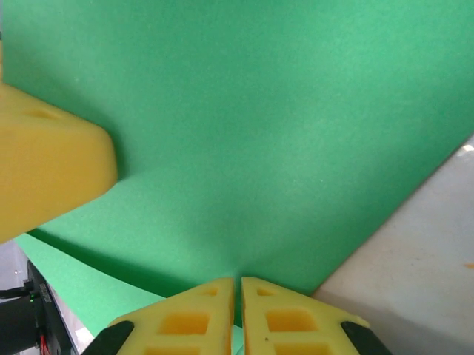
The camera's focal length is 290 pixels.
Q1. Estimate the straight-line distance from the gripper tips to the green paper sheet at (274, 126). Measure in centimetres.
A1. 5.4 cm.

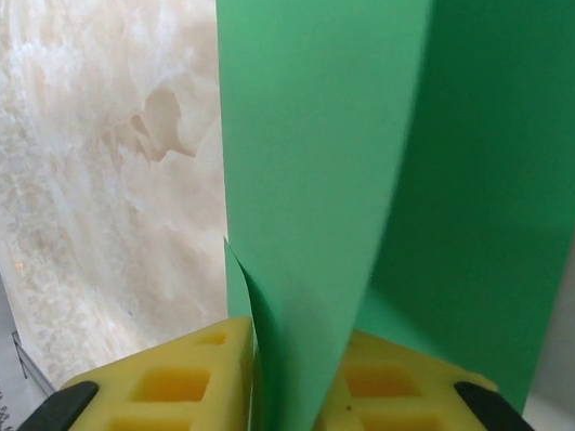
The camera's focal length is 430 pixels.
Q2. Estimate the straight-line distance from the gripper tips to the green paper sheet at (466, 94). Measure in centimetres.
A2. 6.3 cm.

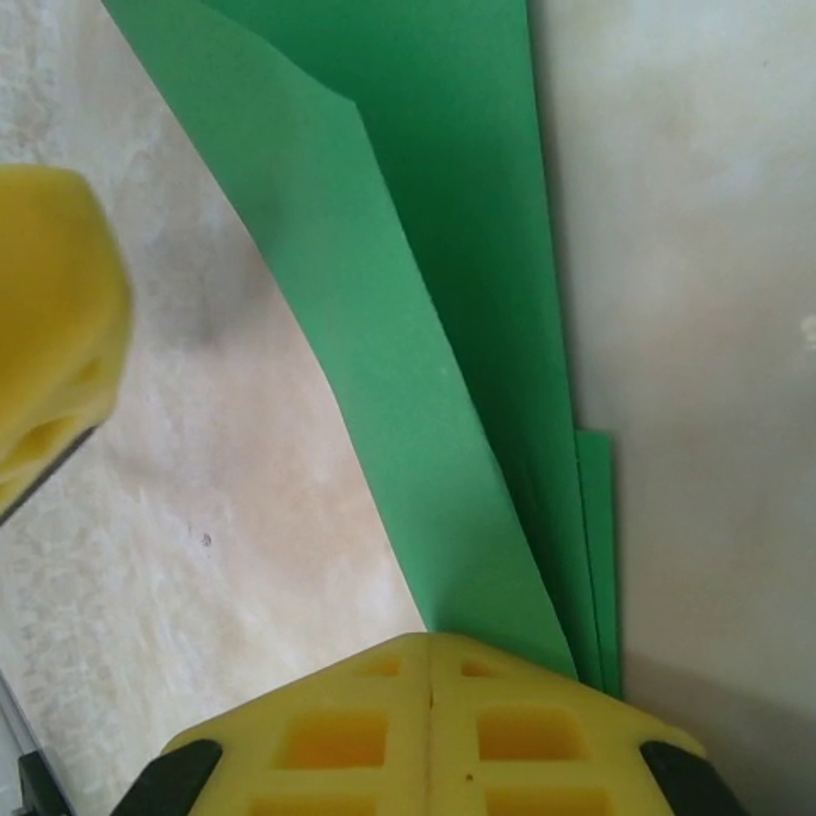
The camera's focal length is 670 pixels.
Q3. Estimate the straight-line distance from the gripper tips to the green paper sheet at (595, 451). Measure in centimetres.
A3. 4.0 cm.

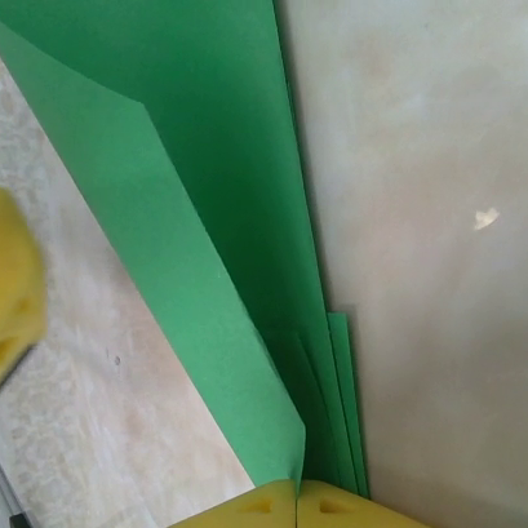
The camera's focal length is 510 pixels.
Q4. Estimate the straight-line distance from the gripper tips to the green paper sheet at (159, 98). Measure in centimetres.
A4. 8.2 cm.

